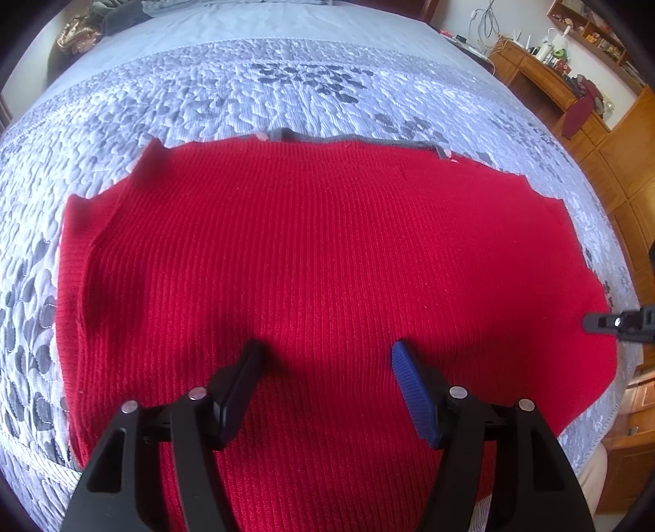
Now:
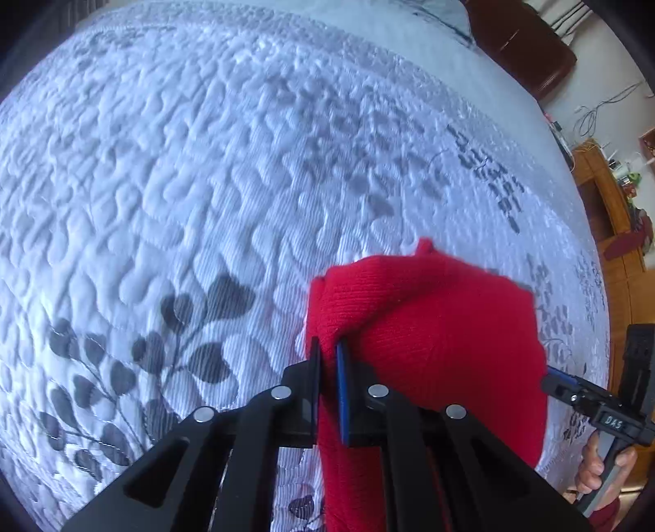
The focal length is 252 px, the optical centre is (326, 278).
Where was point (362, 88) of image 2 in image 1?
[161, 84]
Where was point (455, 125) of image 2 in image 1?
[265, 61]
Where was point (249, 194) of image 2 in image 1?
[59, 193]
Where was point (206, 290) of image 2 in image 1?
[33, 252]
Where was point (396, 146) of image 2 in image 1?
[176, 105]
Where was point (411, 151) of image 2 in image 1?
[193, 100]
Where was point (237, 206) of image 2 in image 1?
[52, 203]
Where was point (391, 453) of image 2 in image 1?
on the gripper
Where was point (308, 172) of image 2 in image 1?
[92, 161]
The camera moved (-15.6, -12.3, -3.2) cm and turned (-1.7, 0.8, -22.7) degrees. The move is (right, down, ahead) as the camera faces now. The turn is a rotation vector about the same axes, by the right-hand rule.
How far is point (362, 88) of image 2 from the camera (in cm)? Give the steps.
Match in image 1: (161, 84)
Lens distortion: too large to triangulate
Depth ≈ 23.5 cm
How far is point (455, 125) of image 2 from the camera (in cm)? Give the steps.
Match in image 1: (265, 61)
Lens distortion: too large to triangulate
Depth ≈ 29.5 cm
